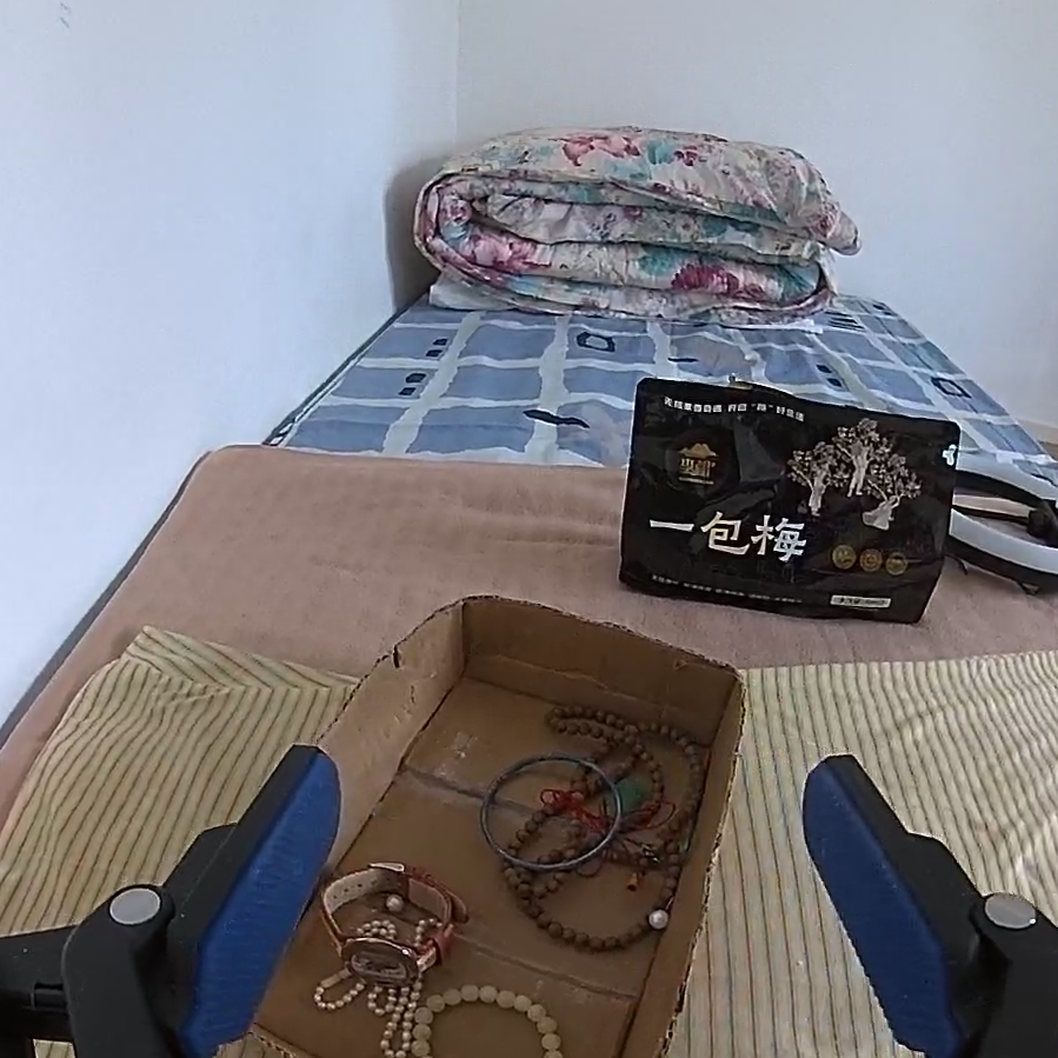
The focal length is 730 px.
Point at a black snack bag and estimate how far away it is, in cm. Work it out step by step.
Location: (786, 505)
Edges: (770, 610), (801, 399)
Span in pixels = sqrt((801 - 770)**2 + (610 - 399)**2) = 213 px
Physical span ~ 15.1 cm
Depth = focal length * physical span / span in pixels = 730 * 15.1 / 213 = 51.8 cm
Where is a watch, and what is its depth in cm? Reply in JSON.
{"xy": [392, 917], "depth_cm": 29.8}
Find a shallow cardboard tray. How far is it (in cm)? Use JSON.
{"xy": [673, 971], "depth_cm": 24.8}
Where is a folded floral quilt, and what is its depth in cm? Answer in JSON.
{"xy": [633, 223], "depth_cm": 110.5}
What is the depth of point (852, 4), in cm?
117.7
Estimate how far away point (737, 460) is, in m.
0.487
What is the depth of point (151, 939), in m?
0.069
